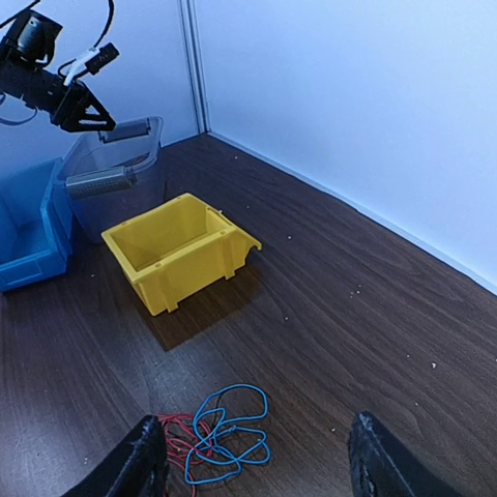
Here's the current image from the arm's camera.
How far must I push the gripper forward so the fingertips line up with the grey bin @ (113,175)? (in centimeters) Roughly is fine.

39 cm

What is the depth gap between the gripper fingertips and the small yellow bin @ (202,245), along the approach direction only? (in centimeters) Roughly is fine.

31 cm

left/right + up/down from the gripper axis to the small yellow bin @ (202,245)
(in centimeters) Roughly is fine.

left by 6 cm, down by 8 cm

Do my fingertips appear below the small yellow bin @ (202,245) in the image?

yes

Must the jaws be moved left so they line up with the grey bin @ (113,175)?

yes

